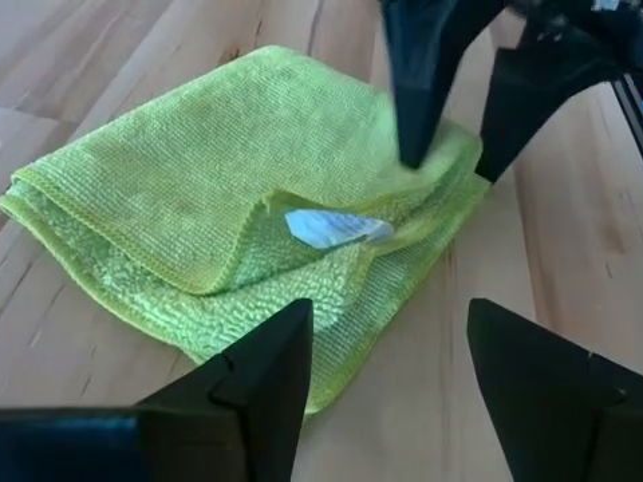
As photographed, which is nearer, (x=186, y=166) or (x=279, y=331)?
(x=279, y=331)

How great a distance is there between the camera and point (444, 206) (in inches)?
7.52

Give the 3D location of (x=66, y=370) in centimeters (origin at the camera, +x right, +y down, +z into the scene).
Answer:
(-8.3, 4.2, 14.8)

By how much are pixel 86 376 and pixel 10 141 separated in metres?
0.120

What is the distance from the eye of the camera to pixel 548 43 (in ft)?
0.541

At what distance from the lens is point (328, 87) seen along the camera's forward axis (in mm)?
227

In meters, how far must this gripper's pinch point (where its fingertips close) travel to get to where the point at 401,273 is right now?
0.068

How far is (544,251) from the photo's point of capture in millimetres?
205

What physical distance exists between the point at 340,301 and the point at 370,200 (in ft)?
0.199

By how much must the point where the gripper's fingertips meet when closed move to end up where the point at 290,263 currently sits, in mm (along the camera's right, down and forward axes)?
(-30, -12, 47)

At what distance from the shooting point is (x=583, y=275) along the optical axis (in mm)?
200

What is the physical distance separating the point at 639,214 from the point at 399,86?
0.560 feet

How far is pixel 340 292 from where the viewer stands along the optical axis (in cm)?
14.1

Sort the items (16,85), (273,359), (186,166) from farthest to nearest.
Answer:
(16,85) → (186,166) → (273,359)

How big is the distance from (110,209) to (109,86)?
0.099 m

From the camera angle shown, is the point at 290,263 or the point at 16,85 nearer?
the point at 290,263

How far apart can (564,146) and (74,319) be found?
10.71 inches

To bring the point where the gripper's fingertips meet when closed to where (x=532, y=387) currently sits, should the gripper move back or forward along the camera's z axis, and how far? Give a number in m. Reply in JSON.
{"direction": "back", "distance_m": 0.036}

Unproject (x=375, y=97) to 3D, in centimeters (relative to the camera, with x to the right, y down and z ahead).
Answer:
(2.9, -7.7, 23.2)

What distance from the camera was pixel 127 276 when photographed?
15.9cm

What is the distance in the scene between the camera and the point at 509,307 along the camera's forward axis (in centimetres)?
18.4

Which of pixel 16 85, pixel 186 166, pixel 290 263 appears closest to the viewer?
pixel 290 263

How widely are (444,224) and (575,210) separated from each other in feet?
0.300

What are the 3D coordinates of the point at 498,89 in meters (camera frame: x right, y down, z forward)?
(0.078, -0.067, 0.184)

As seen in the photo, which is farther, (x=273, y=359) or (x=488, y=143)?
(x=488, y=143)

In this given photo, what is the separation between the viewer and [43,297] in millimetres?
161

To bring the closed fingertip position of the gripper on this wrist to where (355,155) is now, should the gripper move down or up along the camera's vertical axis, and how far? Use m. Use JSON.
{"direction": "up", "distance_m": 0.060}
